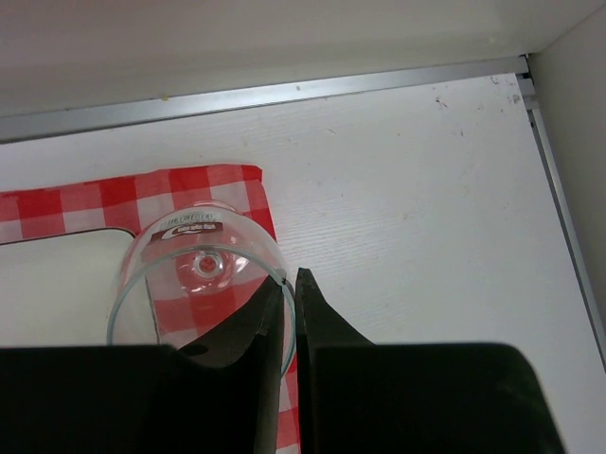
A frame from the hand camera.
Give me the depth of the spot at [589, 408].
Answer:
40.5 cm.
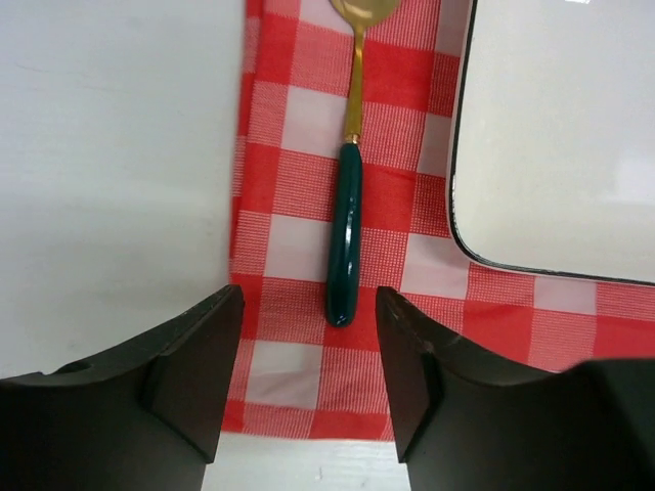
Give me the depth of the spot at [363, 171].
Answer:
18.2 cm.
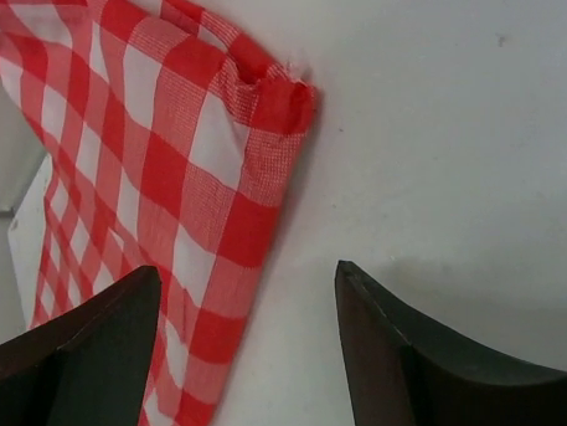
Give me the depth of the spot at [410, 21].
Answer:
16.0 cm.
